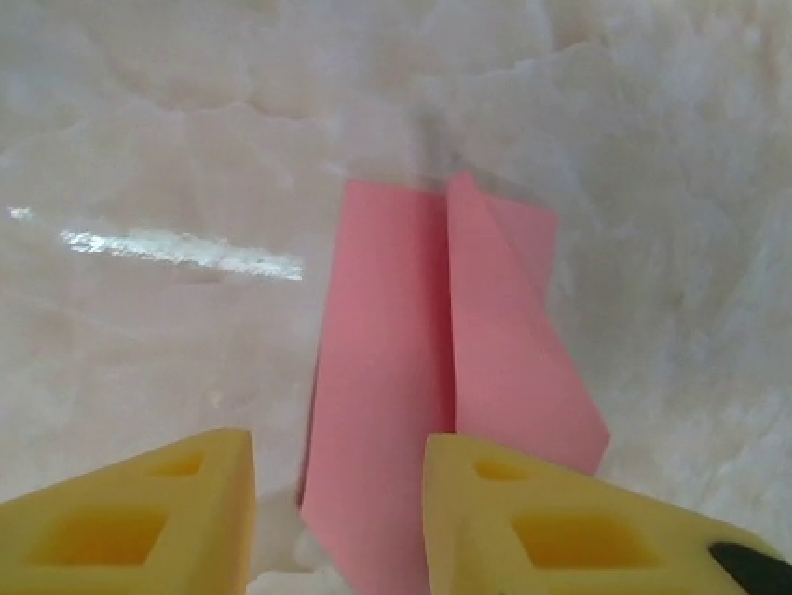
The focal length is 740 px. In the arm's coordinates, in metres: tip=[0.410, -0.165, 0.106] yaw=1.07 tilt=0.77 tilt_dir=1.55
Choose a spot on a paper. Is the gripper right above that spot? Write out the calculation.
Paper: pixel (440, 342)
Going straight down, the gripper lands at: (75, 314)
Error right in the picture ~ 0.115 m
Error up in the picture ~ -0.029 m
Picture right, in the arm's axes = (cos(yaw), sin(yaw)) = (cos(1.07), sin(1.07)) = (0.480, 0.877)
Picture up, in the arm's axes = (-sin(yaw), cos(yaw)) = (-0.877, 0.480)
Move = error right * picture right + error up * picture up = 0.115 * (0.480, 0.877) + (-0.029) * (-0.877, 0.480) = (0.081, 0.087) m
Target = tip + move = (0.410, -0.165) + (0.081, 0.087) = (0.491, -0.078) m
Length of the move = sqrt(0.081**2 + 0.087**2) = 0.119 m
Lined up (within 0.02 m)? 0.119 >= 0.02, so no
